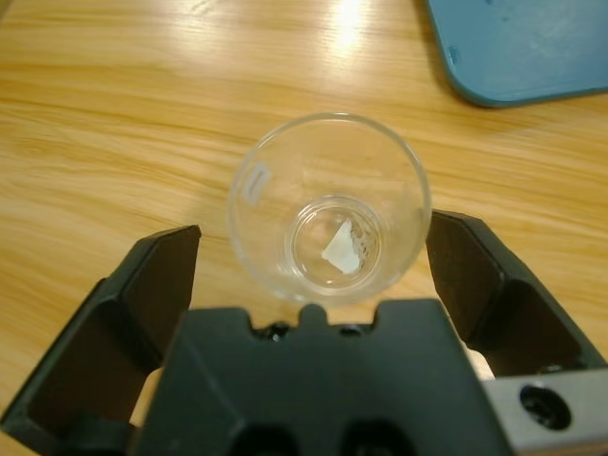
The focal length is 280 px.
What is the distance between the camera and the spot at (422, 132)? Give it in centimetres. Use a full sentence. The distance between the lens and the spot at (422, 132) is 19.1cm.
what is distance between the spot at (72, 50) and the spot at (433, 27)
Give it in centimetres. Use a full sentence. In the real scene, the spot at (72, 50) and the spot at (433, 27) are separated by 30.9cm, point to point.
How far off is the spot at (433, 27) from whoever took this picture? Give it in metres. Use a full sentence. In camera coordinates, the spot at (433, 27) has a depth of 0.204m.
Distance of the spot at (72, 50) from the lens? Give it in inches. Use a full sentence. Looking through the camera, the spot at (72, 50) is about 10.5in away.
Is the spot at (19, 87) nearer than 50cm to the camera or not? Yes.
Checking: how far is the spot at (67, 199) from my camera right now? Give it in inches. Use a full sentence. Along the camera's viewing axis, the spot at (67, 199) is 8.9in out.
